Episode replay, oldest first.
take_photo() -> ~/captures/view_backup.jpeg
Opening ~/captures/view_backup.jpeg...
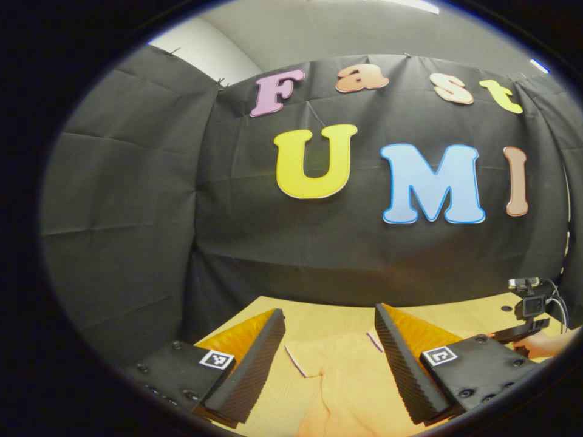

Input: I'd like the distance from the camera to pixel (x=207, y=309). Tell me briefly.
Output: Looks like 0.986m.
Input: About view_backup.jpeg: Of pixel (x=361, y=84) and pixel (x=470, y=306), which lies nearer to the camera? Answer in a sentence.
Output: Pixel (x=470, y=306) sits closer.
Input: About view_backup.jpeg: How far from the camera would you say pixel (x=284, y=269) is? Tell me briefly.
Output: 0.780m.
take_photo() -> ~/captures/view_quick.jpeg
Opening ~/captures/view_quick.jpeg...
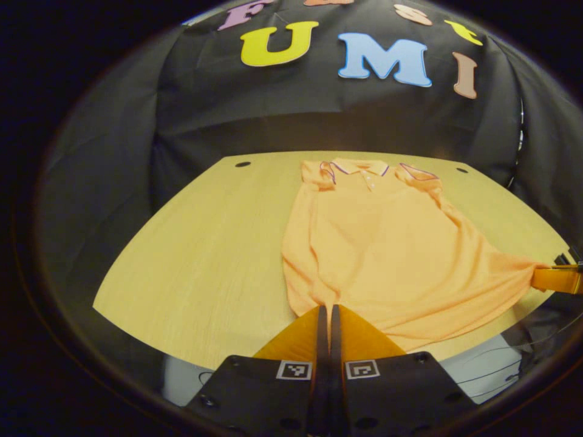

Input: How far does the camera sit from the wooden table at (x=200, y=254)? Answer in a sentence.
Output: The wooden table at (x=200, y=254) sits about 0.291m away.
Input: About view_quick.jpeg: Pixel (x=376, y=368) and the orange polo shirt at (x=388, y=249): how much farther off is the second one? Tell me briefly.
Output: 0.201m, approximately.
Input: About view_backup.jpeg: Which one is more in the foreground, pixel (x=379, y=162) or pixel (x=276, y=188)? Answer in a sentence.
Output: It's pixel (x=379, y=162).
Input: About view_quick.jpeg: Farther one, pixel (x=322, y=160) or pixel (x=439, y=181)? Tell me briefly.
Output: Looks like pixel (x=322, y=160).
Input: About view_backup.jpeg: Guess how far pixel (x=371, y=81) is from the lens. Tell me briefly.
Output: About 0.717m.
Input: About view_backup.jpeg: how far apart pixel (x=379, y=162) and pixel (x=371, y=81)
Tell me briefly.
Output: About 0.595m.
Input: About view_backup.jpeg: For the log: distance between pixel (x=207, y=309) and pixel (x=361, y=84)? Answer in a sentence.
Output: I get 1.674m.
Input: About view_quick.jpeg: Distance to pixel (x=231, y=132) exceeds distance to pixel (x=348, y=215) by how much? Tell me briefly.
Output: 0.428m, approximately.
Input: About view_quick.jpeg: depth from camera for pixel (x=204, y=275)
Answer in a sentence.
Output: The depth is 0.253m.
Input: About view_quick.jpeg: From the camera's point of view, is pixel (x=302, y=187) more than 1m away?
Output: nope
